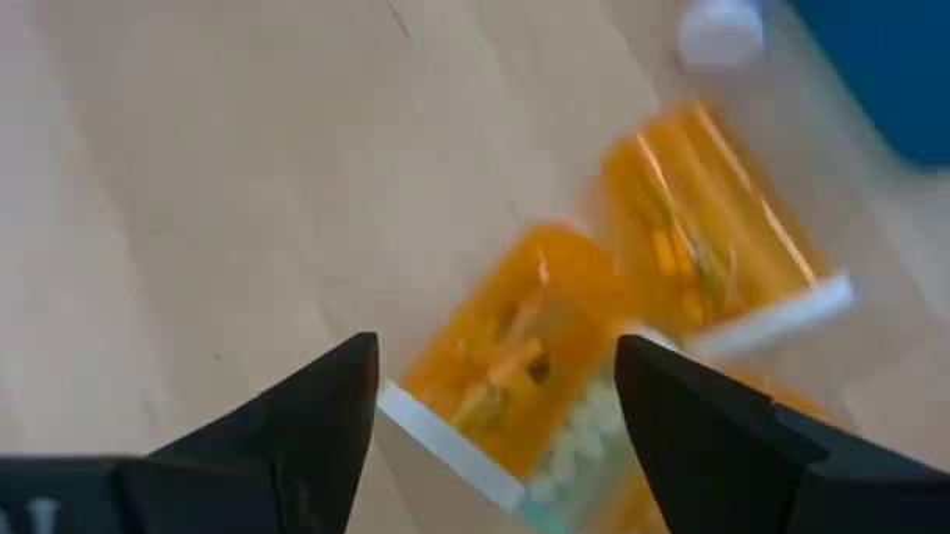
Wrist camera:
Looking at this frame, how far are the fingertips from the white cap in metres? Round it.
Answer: about 0.15 m
